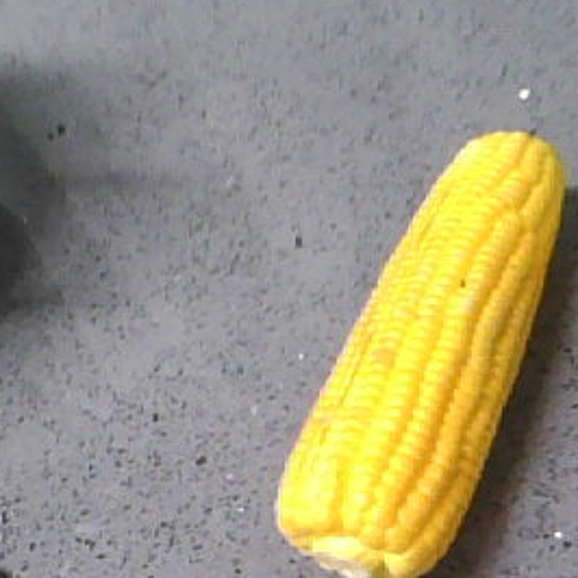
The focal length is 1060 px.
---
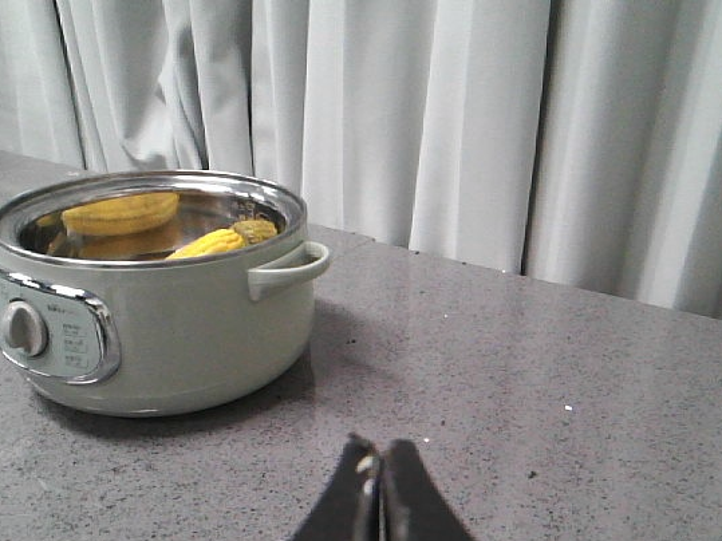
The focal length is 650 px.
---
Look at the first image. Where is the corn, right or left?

Right.

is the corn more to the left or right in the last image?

Left.

